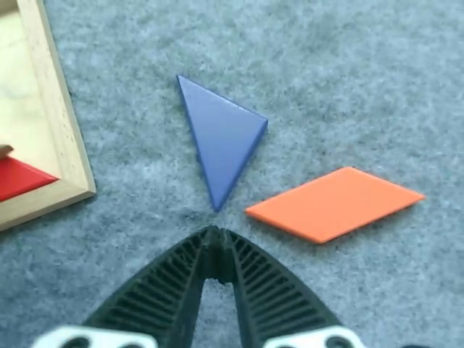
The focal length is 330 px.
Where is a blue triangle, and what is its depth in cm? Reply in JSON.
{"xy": [222, 134], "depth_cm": 15.0}
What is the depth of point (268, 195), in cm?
15.2
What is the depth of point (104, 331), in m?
0.075
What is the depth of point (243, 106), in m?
0.162
